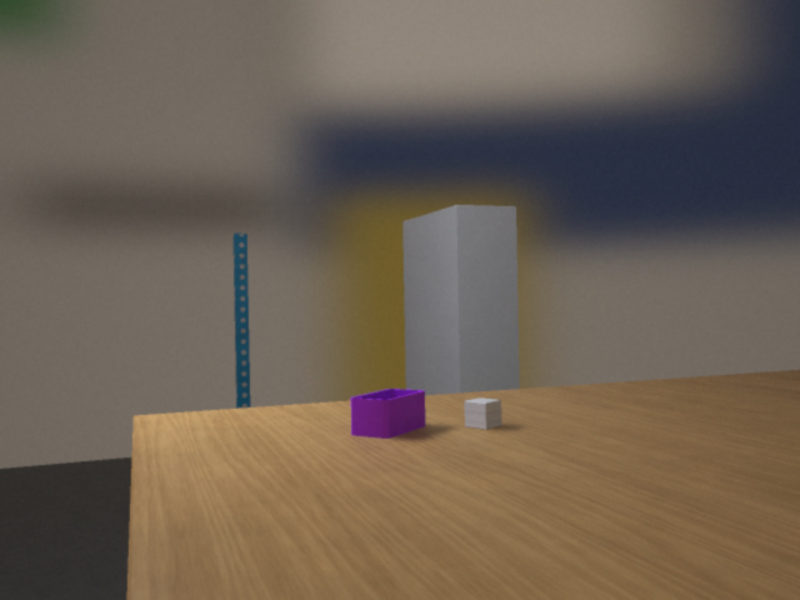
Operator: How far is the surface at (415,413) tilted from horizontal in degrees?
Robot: 90°
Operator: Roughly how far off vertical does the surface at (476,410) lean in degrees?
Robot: 0°
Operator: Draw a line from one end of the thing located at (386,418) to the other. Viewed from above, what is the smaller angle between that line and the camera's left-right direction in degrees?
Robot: 60°
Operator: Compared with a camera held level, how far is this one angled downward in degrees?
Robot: 0°
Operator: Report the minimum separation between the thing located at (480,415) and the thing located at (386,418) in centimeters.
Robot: 4.4 cm
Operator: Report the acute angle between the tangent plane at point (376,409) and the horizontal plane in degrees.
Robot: 90°
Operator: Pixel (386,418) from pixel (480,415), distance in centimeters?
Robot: 10.9 cm
